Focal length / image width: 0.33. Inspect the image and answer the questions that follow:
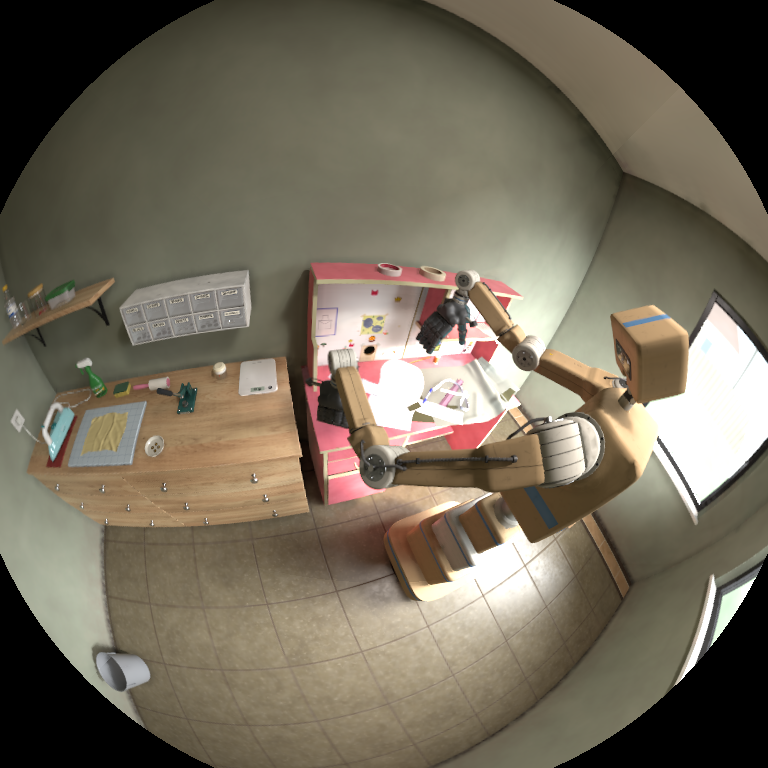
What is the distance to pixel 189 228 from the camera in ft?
1.944

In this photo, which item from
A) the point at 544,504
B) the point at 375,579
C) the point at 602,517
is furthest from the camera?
the point at 602,517

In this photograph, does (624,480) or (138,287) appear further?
(138,287)

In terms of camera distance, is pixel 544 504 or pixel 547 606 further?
pixel 547 606

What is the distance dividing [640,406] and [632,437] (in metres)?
0.209

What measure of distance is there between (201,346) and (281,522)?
1073 mm

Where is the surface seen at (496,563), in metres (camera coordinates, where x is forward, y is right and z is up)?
(1.262, 0.744, -1.188)

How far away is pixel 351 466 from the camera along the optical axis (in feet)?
3.700

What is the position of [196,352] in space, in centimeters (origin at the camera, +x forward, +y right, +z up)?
(94.3, -86.9, 14.6)

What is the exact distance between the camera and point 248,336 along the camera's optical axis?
39.92 inches

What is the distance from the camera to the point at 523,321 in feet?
5.468

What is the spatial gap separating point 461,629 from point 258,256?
2129 mm

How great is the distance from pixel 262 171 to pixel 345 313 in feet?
2.261

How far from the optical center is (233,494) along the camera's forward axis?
2.921ft

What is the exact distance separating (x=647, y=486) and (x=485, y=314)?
2.108 metres

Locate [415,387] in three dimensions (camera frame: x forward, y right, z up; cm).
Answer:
(124.1, 15.5, -1.7)

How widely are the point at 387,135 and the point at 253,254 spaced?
0.681 metres

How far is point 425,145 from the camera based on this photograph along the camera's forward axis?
0.667m

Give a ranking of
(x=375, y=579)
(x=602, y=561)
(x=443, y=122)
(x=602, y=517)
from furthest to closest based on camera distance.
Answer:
(x=602, y=517) → (x=602, y=561) → (x=375, y=579) → (x=443, y=122)

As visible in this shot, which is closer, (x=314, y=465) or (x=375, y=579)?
(x=375, y=579)

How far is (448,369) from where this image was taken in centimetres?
140.7

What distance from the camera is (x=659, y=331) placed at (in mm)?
237

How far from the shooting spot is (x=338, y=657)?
2.426 ft
